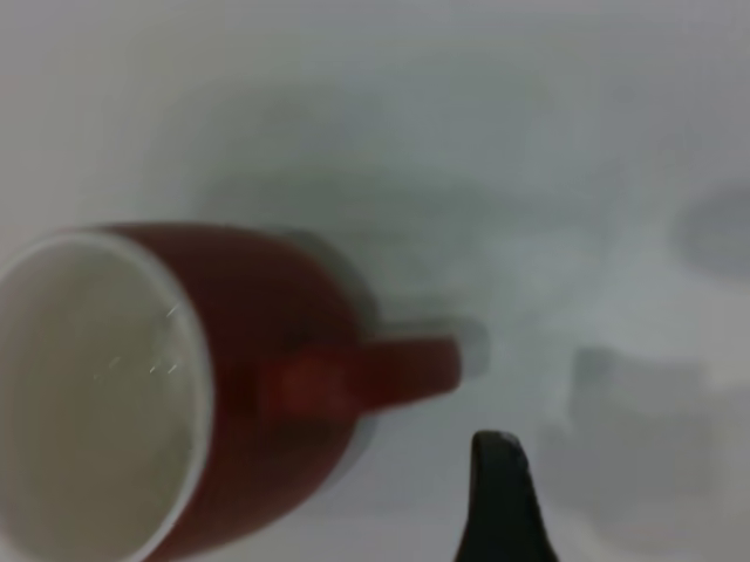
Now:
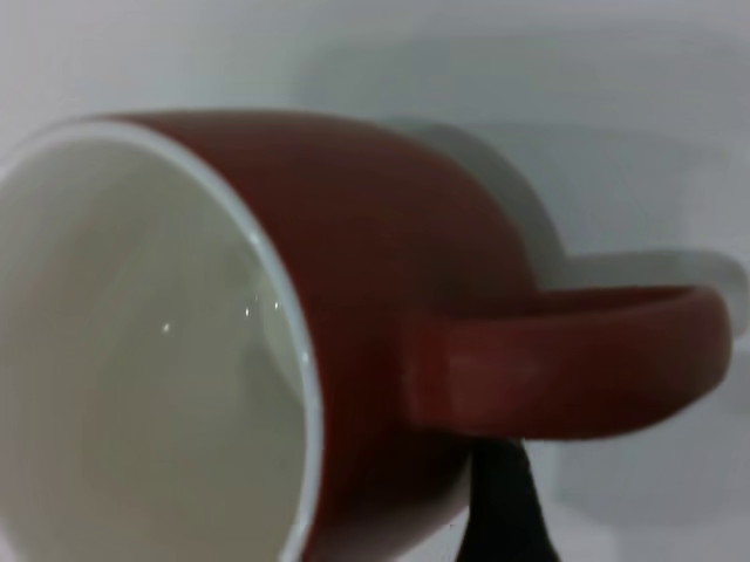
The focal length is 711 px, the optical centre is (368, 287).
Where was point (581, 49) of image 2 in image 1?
[271, 202]
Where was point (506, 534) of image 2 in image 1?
on the gripper
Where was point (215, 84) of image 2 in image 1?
[54, 221]
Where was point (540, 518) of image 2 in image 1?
on the gripper
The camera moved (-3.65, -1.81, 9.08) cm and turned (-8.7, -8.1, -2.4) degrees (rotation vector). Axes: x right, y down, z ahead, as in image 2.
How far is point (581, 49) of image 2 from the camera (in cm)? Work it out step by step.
Same point in image 1: (271, 202)
Lens distortion: small
Without the rotation = (271, 202) rotated by (8.7, 8.1, 2.4) degrees = (377, 89)
Parallax in x = 377 - 581 = -204 px
Pixels from centre = 377 - 368 = 9 px
Depth = (focal length * move right - pixels from centre * move ahead) / parallax = (711 * (-3.65) - 9 * 9.08) / (-204) = (-2595.15 - 81.72) / (-204) = -2676.87 / (-204) = 13.1 cm
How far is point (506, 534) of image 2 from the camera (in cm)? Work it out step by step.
Same point in image 1: it moves with the camera, so can't triangulate
Estimated depth ≈ 9.0 cm
